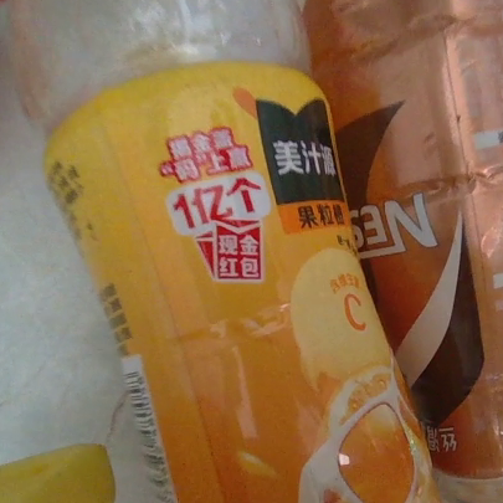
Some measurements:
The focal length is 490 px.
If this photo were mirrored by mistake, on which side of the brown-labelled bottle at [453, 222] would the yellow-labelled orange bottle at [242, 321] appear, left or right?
Right.
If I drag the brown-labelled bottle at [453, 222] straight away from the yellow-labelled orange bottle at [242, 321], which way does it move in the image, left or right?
Right.
